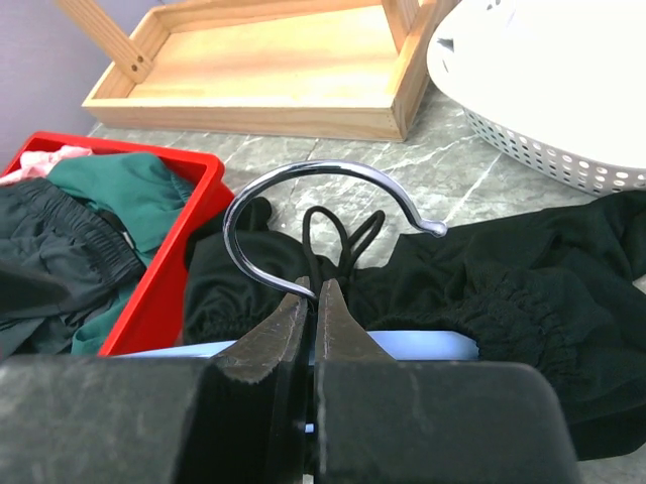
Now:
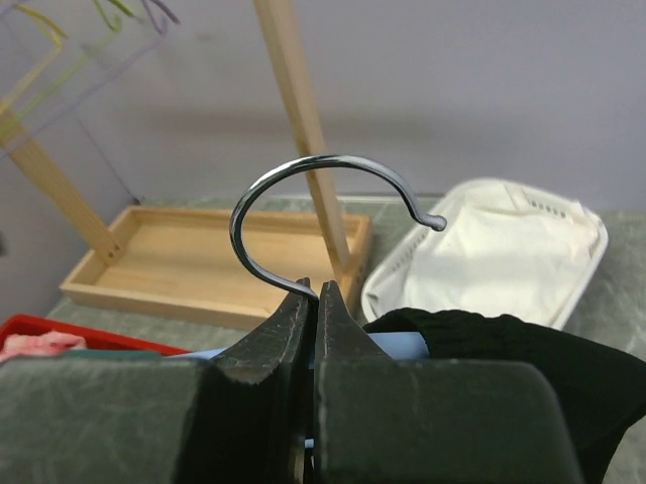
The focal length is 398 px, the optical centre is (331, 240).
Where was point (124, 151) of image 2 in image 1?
out of view
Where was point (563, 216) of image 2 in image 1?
out of view
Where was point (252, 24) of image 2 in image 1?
out of view
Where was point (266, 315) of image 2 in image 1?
[294, 104]
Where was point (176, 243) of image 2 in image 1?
[205, 47]
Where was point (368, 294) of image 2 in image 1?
[441, 41]
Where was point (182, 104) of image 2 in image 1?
out of view
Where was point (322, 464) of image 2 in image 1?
on the gripper
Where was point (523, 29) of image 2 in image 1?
out of view
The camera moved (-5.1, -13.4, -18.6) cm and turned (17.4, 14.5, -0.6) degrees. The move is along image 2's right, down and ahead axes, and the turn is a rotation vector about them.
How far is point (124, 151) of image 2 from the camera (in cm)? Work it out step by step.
Match in image 1: out of view, so can't triangulate
Depth ≈ 92.4 cm
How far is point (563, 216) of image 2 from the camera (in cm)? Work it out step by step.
Match in image 1: out of view, so can't triangulate
Depth ≈ 61.5 cm
